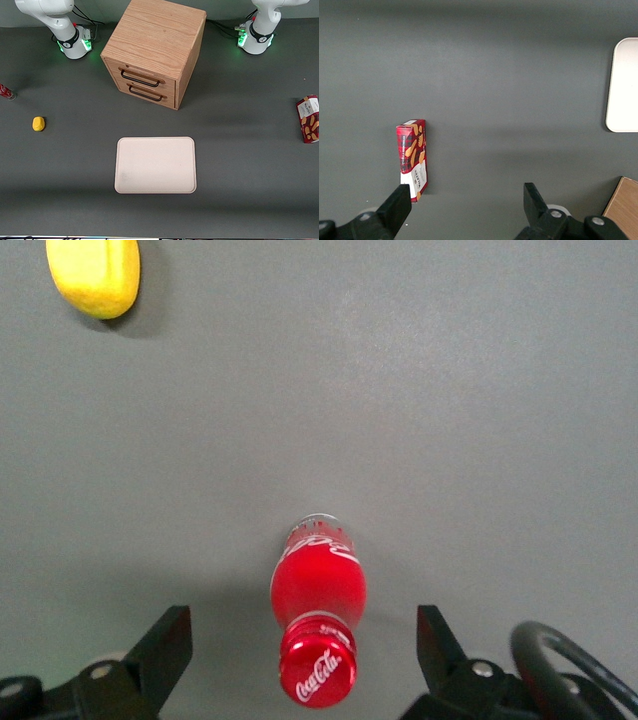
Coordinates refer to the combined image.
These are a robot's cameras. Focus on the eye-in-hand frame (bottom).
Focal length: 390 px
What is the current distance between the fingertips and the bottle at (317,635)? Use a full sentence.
From the end effector fingertips to the bottle at (317,635) it is 2.6 centimeters.
